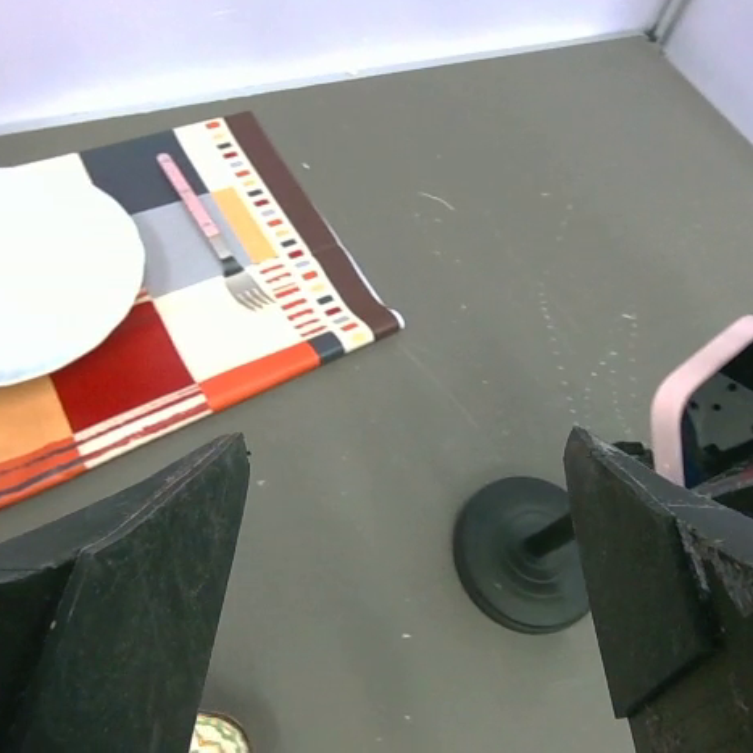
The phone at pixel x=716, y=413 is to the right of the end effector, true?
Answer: yes
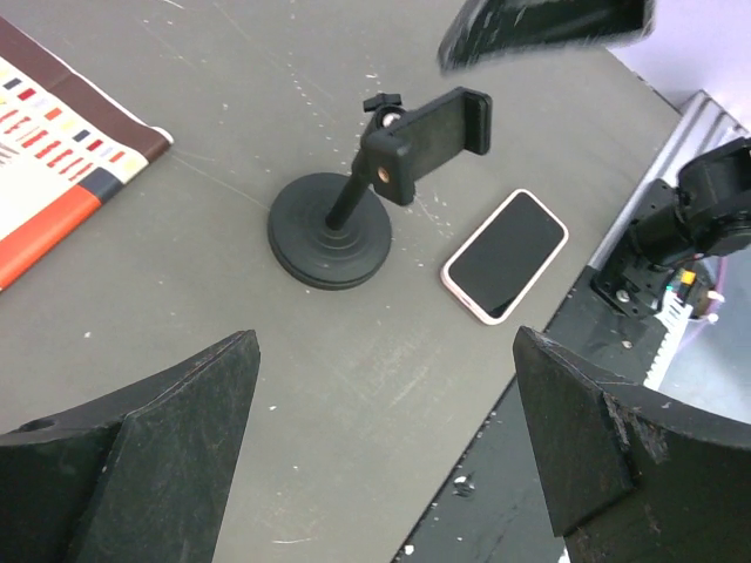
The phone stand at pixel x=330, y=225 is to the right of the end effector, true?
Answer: no
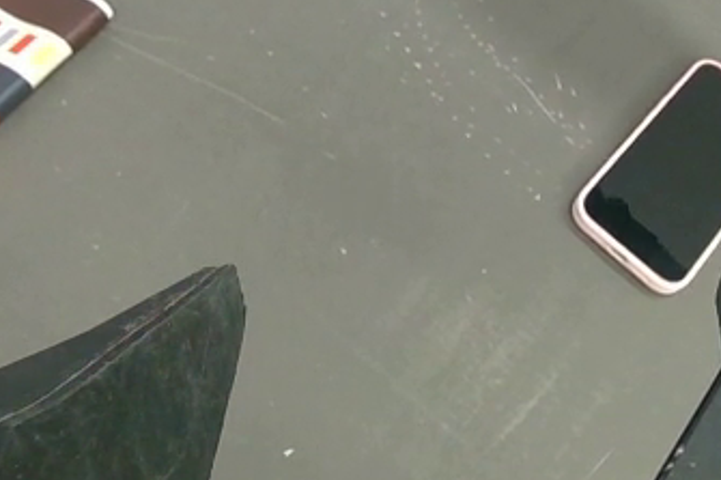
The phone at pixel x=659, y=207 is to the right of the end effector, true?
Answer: yes
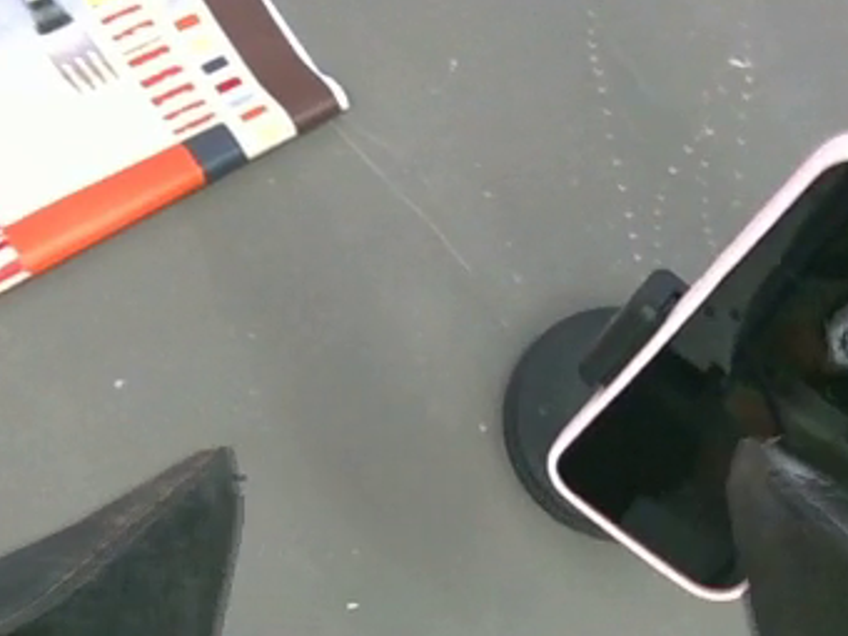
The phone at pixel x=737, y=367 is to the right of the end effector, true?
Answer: yes
